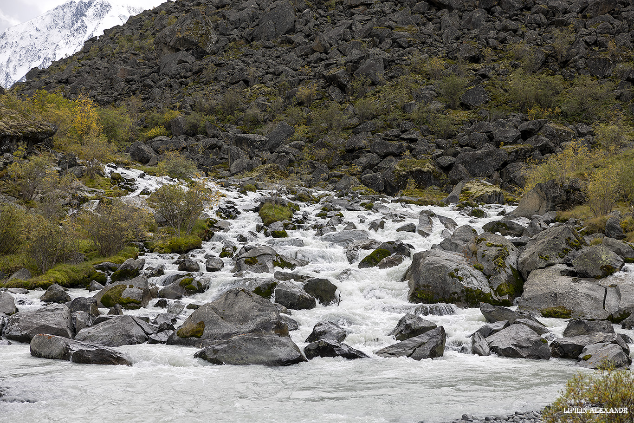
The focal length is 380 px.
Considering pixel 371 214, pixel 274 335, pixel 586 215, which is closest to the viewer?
pixel 274 335

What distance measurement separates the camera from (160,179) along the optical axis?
133ft

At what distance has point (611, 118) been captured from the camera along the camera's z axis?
49.8 m

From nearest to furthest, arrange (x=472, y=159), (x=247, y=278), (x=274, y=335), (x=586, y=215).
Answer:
(x=274, y=335) → (x=247, y=278) → (x=586, y=215) → (x=472, y=159)

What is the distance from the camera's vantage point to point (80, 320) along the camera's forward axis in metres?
14.3

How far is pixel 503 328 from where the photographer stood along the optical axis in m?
14.1

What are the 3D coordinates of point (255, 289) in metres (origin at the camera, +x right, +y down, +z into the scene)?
(-2.97, 3.72, 18.42)

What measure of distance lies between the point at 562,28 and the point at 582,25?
323 cm

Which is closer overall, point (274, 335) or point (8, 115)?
point (274, 335)

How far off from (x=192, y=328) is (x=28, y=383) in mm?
5313

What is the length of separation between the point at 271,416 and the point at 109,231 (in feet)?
62.5

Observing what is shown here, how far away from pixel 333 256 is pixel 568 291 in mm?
13309

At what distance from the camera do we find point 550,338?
1357 cm

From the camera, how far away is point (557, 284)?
1678 centimetres

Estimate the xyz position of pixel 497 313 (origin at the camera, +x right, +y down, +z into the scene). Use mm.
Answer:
(7184, 4068, 15312)

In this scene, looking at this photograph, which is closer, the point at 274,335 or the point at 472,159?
the point at 274,335

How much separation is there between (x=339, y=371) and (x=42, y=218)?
18112 millimetres

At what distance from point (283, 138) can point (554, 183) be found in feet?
131

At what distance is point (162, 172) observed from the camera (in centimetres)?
4344

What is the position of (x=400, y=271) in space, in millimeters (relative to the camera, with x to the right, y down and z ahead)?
(4646, 3320, 21312)

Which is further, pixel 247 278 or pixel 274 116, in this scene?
pixel 274 116

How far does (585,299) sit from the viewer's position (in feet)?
51.5

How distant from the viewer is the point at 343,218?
3500cm
